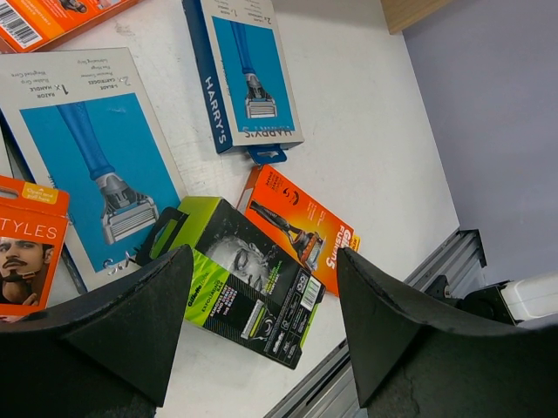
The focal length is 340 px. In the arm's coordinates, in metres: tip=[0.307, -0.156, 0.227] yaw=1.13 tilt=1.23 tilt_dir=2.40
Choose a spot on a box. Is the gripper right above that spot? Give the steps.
Box: at (233, 32)
Spot straight below the gripper: (124, 271)
Error right in the picture: about 0.076 m
Error up in the picture: about 0.272 m
Picture right, in the arm's axes = (cos(yaw), sin(yaw)) = (cos(1.13), sin(1.13)) = (0.427, 0.904)
Picture up, in the arm's axes = (-sin(yaw), cos(yaw)) = (-0.904, 0.427)
Move = error right * picture right + error up * picture up = 0.076 * (0.427, 0.904) + 0.272 * (-0.904, 0.427) = (-0.213, 0.185) m
New position = tip + move = (0.307, -0.156) + (-0.213, 0.185) = (0.094, 0.029) m
Distance to move = sqrt((-0.213)^2 + 0.185^2) = 0.282 m
Lined up (within 0.02 m)? 0.282 >= 0.02, so no
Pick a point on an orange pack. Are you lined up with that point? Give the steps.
Orange pack: at (33, 221)
Spot straight below the gripper: (124, 271)
Error right in the picture: about -0.078 m
Error up in the picture: about 0.026 m
Picture right, in the arm's axes = (cos(yaw), sin(yaw)) = (cos(1.13), sin(1.13)) = (0.427, 0.904)
Picture up, in the arm's axes = (-sin(yaw), cos(yaw)) = (-0.904, 0.427)
Move = error right * picture right + error up * picture up = -0.078 * (0.427, 0.904) + 0.026 * (-0.904, 0.427) = (-0.057, -0.059) m
New position = tip + move = (0.307, -0.156) + (-0.057, -0.059) = (0.250, -0.215) m
Distance to move = sqrt((-0.057)^2 + (-0.059)^2) = 0.082 m
Lined up (within 0.02 m)? 0.082 >= 0.02, so no
